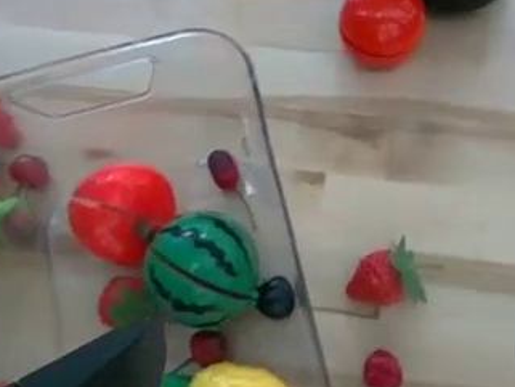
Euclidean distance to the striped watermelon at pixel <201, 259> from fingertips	0.17 m
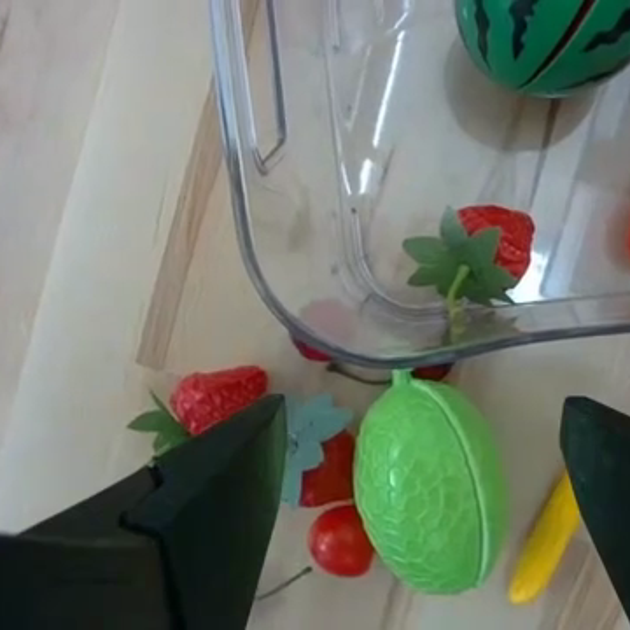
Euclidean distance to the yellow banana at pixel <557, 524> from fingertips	0.12 m
